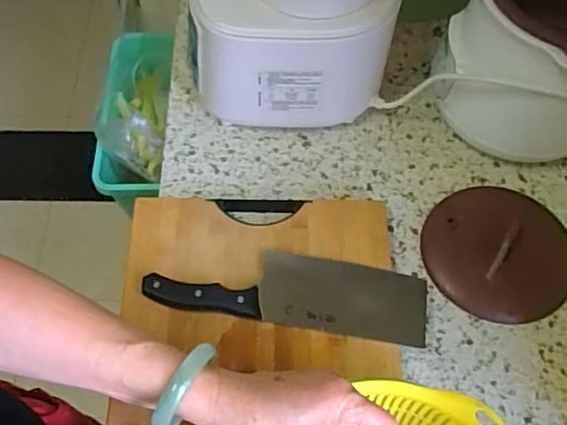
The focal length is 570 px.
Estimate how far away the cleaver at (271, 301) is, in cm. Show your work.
Opposite edges: (143, 276), (427, 323)
Actual span ≈ 30.8 cm
Span in pixels = √((427 - 143)² + (323 - 276)²) = 288 px
Depth = focal length · actual span / span in pixels = 570 · 30.8 / 288 = 61.0 cm
